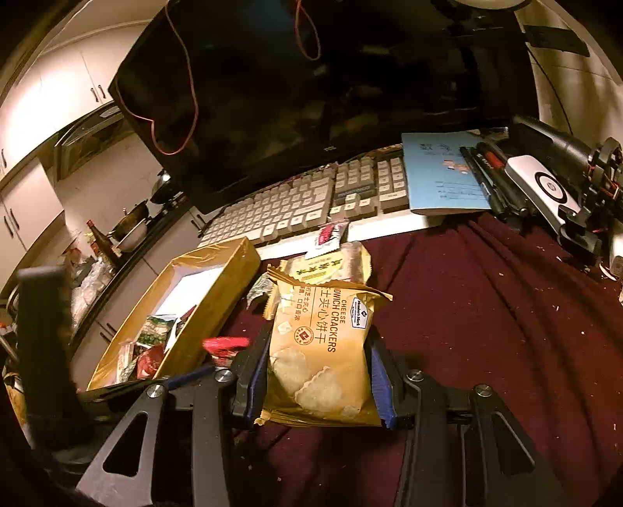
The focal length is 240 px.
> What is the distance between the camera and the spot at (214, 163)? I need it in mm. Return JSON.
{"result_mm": 414}
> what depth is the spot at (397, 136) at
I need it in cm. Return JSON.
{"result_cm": 30.9}
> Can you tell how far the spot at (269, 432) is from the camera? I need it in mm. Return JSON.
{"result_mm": 138}
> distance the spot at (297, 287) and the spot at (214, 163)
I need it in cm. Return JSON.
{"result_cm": 42.1}
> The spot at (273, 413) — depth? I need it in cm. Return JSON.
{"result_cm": 9.2}
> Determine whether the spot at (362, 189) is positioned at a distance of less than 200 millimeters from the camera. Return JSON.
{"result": false}
